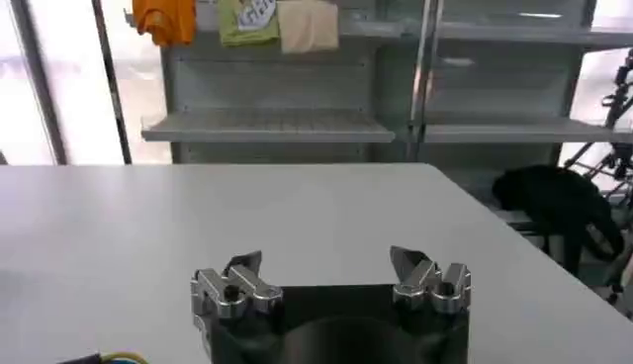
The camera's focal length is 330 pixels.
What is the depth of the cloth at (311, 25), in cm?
105.8
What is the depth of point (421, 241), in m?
0.410
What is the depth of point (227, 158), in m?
1.548
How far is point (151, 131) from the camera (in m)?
1.133
